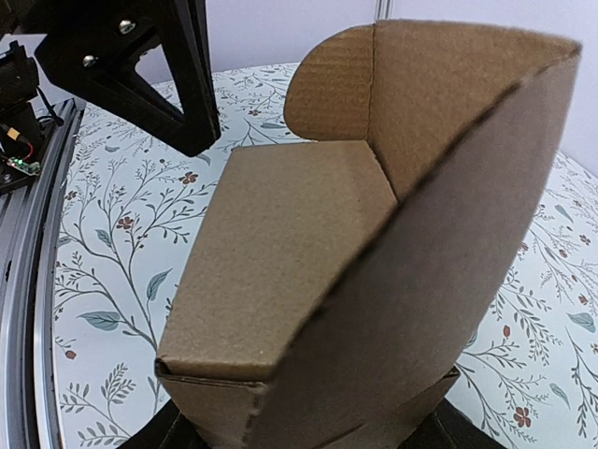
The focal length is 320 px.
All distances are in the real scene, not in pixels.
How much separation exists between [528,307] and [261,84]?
0.493 m

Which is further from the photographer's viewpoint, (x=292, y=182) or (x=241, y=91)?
(x=241, y=91)

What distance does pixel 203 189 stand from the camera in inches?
10.98

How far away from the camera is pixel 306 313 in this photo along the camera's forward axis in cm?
6.1

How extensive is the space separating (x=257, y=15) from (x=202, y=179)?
0.479 m

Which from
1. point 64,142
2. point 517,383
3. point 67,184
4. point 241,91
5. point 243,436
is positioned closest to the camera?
point 243,436

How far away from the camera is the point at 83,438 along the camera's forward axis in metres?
0.116

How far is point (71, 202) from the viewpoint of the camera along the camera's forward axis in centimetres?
25.8

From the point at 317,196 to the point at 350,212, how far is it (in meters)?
0.013

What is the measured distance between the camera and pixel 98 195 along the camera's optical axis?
0.872 ft

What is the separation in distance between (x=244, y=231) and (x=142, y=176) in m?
0.257

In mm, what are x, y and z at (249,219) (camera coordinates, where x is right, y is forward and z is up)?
(-14, 88, 1)

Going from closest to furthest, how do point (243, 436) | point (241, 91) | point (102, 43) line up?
point (243, 436) < point (102, 43) < point (241, 91)

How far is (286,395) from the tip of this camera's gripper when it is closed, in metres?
0.045

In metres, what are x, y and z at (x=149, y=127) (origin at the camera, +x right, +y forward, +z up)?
(-0.063, 0.120, 0.040)

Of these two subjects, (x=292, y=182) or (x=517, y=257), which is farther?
(x=517, y=257)

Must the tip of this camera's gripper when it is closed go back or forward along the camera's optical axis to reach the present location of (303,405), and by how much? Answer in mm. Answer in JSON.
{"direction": "back", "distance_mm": 38}

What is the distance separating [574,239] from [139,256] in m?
0.413

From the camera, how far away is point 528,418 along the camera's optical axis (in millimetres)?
133

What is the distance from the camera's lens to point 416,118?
0.240 ft

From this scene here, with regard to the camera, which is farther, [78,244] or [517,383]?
[78,244]

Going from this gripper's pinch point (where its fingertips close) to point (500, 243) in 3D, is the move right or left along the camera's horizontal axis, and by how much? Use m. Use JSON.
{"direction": "right", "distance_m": 0.028}

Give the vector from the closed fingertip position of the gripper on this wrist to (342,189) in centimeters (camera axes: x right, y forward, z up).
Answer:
(1.2, 0.5, 6.3)

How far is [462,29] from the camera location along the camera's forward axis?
0.044 meters

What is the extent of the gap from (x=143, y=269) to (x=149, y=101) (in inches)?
5.22

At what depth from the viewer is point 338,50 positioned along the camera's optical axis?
0.115 metres

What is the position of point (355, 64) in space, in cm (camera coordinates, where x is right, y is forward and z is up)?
(2.2, 11.7, 6.4)
